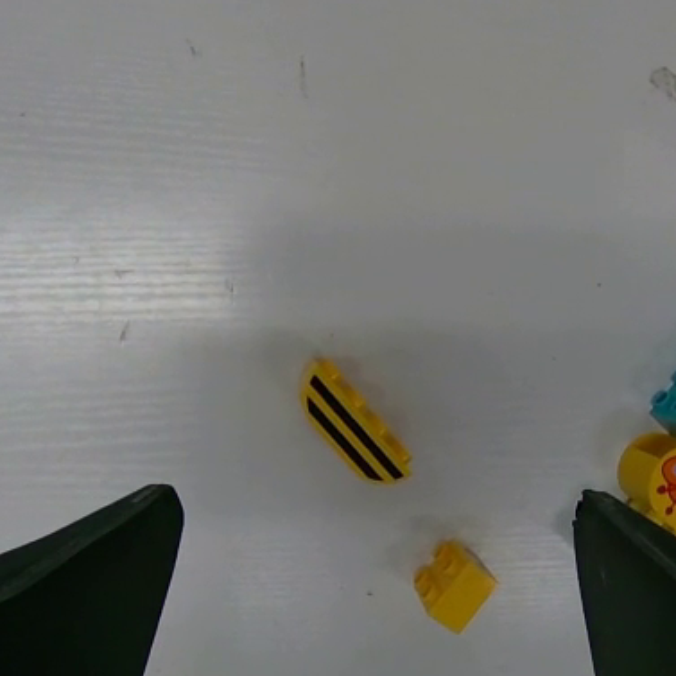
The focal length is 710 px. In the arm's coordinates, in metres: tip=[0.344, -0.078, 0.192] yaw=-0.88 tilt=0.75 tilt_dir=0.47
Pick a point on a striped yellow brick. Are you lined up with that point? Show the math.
Striped yellow brick: pixel (355, 424)
Going straight down, the gripper lands at: (309, 410)
Error right in the picture ≈ 0.020 m
Error up in the picture ≈ -0.006 m
Picture right, in the arm's axes = (cos(yaw), sin(yaw)) = (cos(-0.88), sin(-0.88)) = (0.637, -0.771)
Picture up, in the arm's axes = (-sin(yaw), cos(yaw)) = (0.771, 0.637)
Move = error right * picture right + error up * picture up = 0.020 * (0.637, -0.771) + (-0.006) * (0.771, 0.637) = (0.008, -0.019) m
Target = tip + move = (0.344, -0.078) + (0.008, -0.019) = (0.352, -0.097) m
Distance to move = sqrt(0.008^2 + (-0.019)^2) = 0.021 m
Lined up (within 0.02 m)? 0.021 >= 0.02, so no
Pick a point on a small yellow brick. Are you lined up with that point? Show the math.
Small yellow brick: pixel (456, 585)
Going straight down, the gripper lands at: (309, 410)
Error right in the picture ≈ 0.067 m
Error up in the picture ≈ -0.082 m
Picture right, in the arm's axes = (cos(yaw), sin(yaw)) = (cos(-0.88), sin(-0.88)) = (0.637, -0.771)
Picture up, in the arm's axes = (-sin(yaw), cos(yaw)) = (0.771, 0.637)
Move = error right * picture right + error up * picture up = 0.067 * (0.637, -0.771) + (-0.082) * (0.771, 0.637) = (-0.021, -0.104) m
Target = tip + move = (0.344, -0.078) + (-0.021, -0.104) = (0.323, -0.182) m
Distance to move = sqrt((-0.021)^2 + (-0.104)^2) = 0.106 m
Lined up (within 0.02 m)? 0.106 >= 0.02, so no
